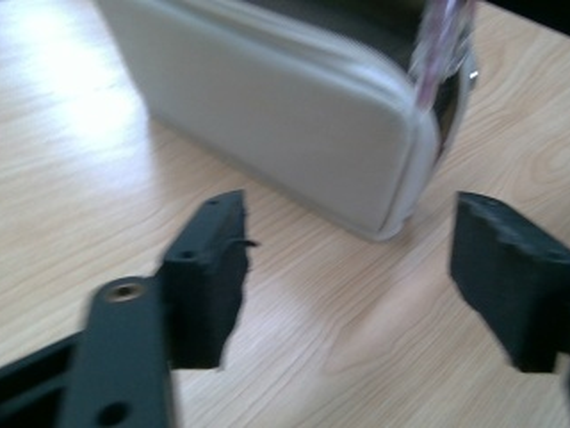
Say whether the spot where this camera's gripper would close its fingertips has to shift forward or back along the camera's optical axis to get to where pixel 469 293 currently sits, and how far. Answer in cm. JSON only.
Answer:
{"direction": "back", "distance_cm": 2.1}

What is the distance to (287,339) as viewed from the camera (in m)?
0.18

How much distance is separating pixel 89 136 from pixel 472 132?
27.9 cm

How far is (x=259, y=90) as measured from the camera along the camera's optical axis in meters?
0.18

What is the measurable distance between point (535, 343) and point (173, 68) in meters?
0.21

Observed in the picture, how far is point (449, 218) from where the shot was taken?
0.23m

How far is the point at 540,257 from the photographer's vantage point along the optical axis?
2.63 inches

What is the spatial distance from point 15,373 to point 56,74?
0.32 meters

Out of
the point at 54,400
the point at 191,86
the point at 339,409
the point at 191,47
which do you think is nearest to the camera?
the point at 54,400

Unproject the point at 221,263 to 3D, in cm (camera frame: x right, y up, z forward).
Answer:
(-1.3, -1.0, 8.0)

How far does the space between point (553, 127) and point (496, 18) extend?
22.1 cm

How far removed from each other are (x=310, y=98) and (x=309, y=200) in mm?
74

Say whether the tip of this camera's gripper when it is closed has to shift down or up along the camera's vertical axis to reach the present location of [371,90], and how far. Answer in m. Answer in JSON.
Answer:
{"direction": "up", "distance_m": 0.053}

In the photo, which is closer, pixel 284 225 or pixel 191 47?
pixel 191 47

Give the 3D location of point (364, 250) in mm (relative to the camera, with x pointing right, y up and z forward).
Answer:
(45, -20, 214)

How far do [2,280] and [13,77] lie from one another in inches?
7.63

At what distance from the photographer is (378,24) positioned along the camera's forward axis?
20.6 cm

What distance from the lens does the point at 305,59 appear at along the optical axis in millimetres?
154

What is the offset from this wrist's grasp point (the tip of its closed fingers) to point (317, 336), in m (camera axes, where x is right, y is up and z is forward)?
(-0.002, -0.051, 0.069)

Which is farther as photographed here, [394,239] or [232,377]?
[394,239]

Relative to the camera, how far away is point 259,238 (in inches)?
8.53

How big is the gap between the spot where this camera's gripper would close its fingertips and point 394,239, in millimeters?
118

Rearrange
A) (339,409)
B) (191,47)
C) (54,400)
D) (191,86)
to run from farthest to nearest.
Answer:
(191,86) → (191,47) → (339,409) → (54,400)

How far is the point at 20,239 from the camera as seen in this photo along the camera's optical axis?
0.689 feet

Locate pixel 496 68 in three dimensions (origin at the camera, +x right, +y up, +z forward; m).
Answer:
(0.208, 0.143, 0.364)

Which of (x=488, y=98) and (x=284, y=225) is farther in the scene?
(x=488, y=98)

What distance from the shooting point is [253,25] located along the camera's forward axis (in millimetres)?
158
